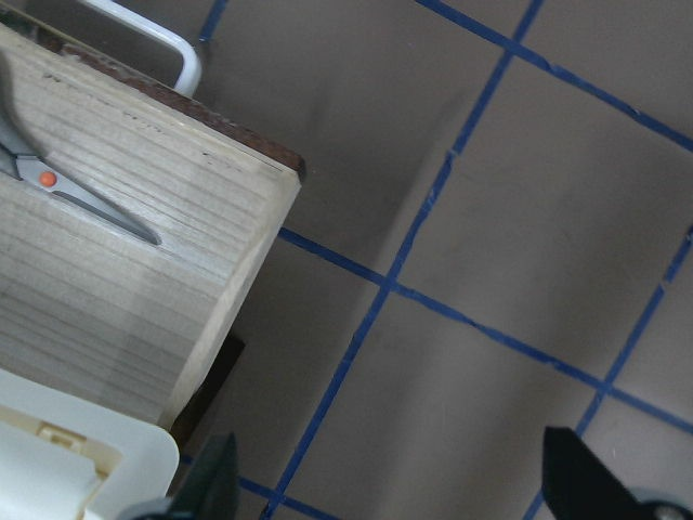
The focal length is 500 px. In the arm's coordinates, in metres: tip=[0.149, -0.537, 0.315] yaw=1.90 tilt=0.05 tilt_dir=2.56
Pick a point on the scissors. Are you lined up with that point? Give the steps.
Scissors: pixel (20, 161)
Where the gripper would land: (348, 296)
Offset right in the picture ≈ -0.218 m
Offset up in the picture ≈ 0.114 m
Picture right, in the arm's axes = (cos(yaw), sin(yaw)) = (cos(1.90), sin(1.90)) = (-0.323, 0.946)
Picture up, in the arm's axes = (-sin(yaw), cos(yaw)) = (-0.946, -0.323)
Move = offset right × picture right + offset up × picture up = -0.218 × (-0.323, 0.946) + 0.114 × (-0.946, -0.323) = (-0.037, -0.243) m
Goal = tip + move = (0.149, -0.537) + (-0.037, -0.243) = (0.112, -0.780) m
Distance to move = √((-0.037)² + (-0.243)²) = 0.246 m
Lined up (within 0.02 m)? 0.246 ≥ 0.02, so no
